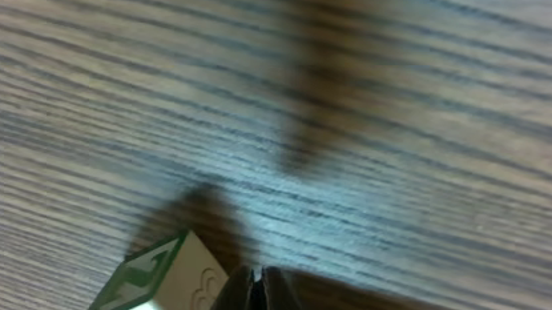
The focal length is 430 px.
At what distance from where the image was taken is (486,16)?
0.09m

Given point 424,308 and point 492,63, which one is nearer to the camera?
point 492,63

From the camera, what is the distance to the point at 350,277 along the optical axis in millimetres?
128

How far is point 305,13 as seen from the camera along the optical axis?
0.10m

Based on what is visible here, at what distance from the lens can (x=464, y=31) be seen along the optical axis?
0.10 m

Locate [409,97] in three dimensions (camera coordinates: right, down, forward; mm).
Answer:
(31, -14, 103)

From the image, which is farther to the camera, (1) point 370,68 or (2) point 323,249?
(2) point 323,249

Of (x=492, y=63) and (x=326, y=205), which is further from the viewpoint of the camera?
(x=326, y=205)

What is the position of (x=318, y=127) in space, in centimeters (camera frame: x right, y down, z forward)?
(1.1, -0.7, 10.9)

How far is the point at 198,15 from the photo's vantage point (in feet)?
0.33

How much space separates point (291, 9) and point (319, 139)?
0.03m

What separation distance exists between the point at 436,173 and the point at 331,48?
0.04 metres

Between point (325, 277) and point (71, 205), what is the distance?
0.08 meters

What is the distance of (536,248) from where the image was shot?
0.12 meters

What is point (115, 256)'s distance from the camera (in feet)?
0.45

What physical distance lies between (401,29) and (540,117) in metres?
0.04

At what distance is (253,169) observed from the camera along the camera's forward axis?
117 millimetres

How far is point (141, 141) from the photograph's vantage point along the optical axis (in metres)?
0.12

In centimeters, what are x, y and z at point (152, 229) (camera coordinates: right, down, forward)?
(-3.8, 2.3, 13.1)

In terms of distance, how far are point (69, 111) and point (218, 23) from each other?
0.165 ft
